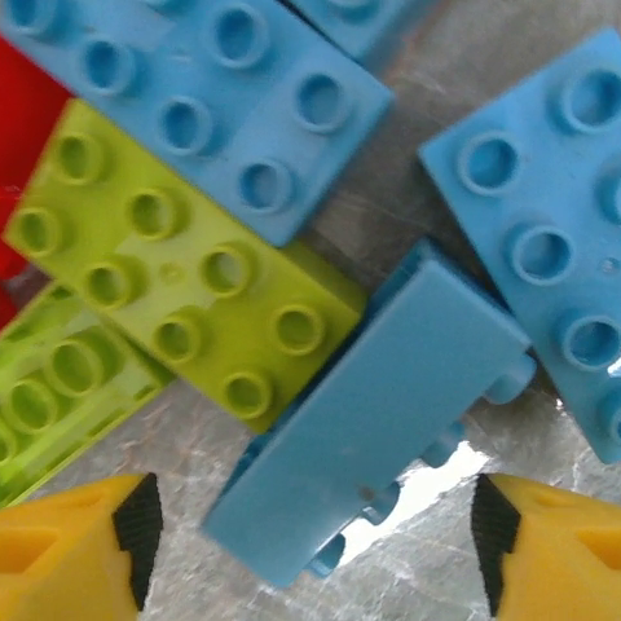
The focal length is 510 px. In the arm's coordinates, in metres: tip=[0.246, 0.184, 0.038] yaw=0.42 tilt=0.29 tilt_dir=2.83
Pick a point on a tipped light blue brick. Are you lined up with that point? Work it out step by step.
Tipped light blue brick: at (373, 405)
Spot straight below the gripper: (316, 496)
Gap right in the picture ≈ 0.011 m
Gap up in the picture ≈ 0.022 m
Picture right, in the arm's axes = (cos(yaw), sin(yaw)) = (cos(0.42), sin(0.42)) = (0.913, 0.408)
Picture up, in the arm's axes = (-sin(yaw), cos(yaw)) = (-0.408, 0.913)
Move = gap right * picture right + gap up * picture up = 0.011 * (0.913, 0.408) + 0.022 * (-0.408, 0.913) = (0.001, 0.025) m
Target = tip + move = (0.246, 0.184) + (0.001, 0.025) = (0.247, 0.209) m
Distance to move = sqrt(0.001^2 + 0.025^2) = 0.025 m
Lined up (within 0.02 m)? 0.025 >= 0.02, so no
